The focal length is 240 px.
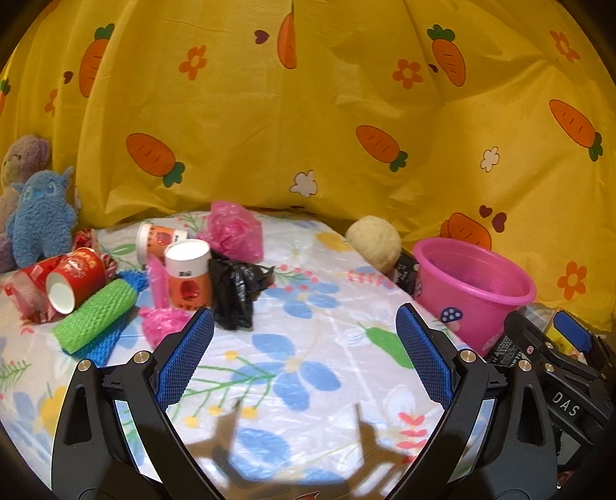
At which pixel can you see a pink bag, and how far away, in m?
[235,231], 0.344 m

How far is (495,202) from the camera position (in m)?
0.41

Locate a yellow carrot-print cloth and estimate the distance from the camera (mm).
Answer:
[308, 115], 434 mm

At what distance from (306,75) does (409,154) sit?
354mm

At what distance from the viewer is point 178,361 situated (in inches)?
2.78

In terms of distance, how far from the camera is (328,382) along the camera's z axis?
199mm

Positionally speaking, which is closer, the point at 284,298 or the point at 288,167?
the point at 284,298

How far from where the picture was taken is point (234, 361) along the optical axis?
0.21m

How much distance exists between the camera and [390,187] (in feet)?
2.06

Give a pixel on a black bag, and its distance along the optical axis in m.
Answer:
[235, 292], 0.253 m

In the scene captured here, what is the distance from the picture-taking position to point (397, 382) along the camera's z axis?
0.653ft

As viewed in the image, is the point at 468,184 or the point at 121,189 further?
the point at 468,184

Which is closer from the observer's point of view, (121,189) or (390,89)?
(121,189)

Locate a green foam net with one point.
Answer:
(96, 315)

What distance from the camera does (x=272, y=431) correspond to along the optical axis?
145 millimetres

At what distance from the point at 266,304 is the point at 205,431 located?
18.3cm

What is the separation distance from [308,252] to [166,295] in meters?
0.26

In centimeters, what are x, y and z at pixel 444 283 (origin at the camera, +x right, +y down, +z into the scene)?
(18.5, 5.1, 26.8)

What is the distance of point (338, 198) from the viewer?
55.7cm

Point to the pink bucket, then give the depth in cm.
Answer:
(474, 292), 22.8 cm

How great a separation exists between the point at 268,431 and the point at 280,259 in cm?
27.9

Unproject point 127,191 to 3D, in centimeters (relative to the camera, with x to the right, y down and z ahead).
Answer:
(-38.7, -11.7, 39.5)

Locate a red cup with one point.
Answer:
(75, 281)
